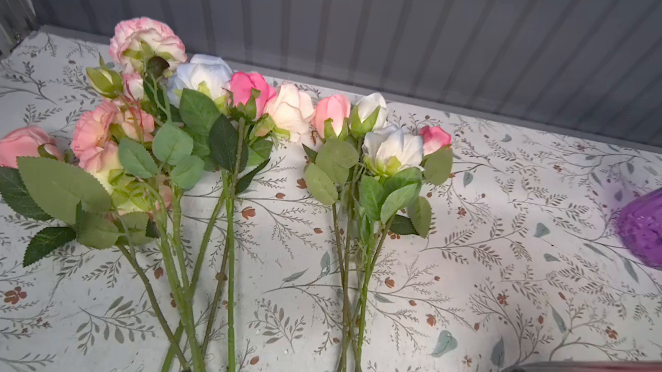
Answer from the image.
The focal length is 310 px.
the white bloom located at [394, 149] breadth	7.2 cm
